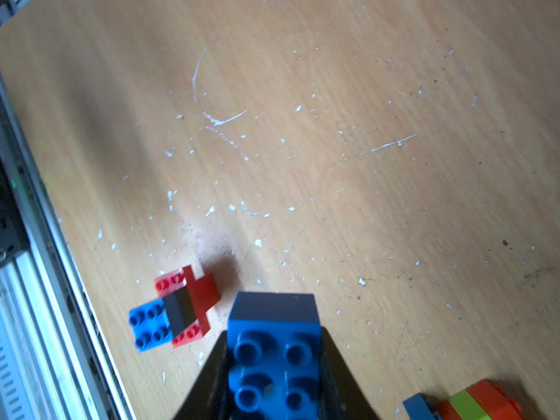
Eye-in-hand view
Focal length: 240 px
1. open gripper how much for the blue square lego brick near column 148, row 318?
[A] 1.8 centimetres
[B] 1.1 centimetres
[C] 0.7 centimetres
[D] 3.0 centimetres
D
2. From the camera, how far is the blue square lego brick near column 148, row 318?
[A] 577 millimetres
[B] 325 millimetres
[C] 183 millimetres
C
